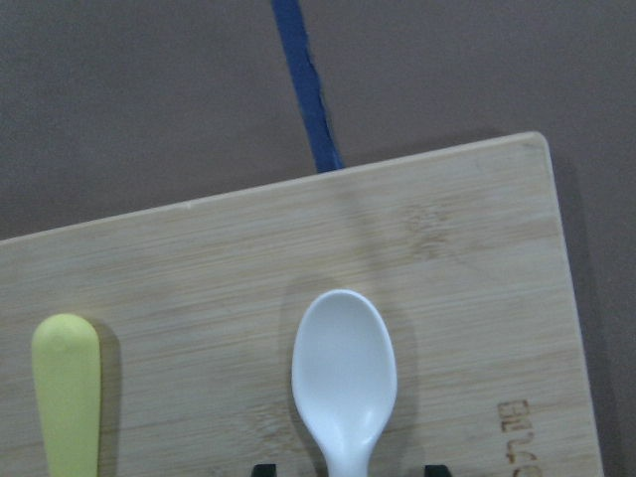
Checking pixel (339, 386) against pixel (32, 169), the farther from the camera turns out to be pixel (32, 169).
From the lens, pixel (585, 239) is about 0.169 m away.
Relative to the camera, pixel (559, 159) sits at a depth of 0.169 m.
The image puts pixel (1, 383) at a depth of 0.167 m.
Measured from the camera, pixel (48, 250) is 0.165 m away.
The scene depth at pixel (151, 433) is 0.166 m.
